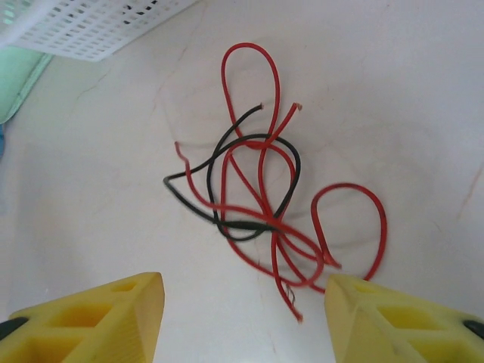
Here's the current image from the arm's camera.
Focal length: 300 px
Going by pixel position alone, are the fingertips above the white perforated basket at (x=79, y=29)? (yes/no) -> no
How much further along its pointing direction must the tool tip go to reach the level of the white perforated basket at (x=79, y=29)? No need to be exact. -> ~25 cm
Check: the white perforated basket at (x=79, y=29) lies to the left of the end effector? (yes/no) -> yes
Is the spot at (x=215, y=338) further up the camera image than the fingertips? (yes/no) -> no
